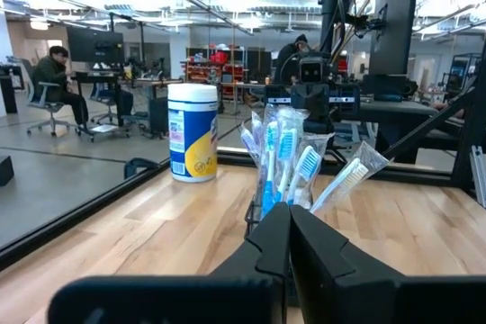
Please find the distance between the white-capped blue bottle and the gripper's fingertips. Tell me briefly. The distance separating the white-capped blue bottle from the fingertips is 0.434 m.
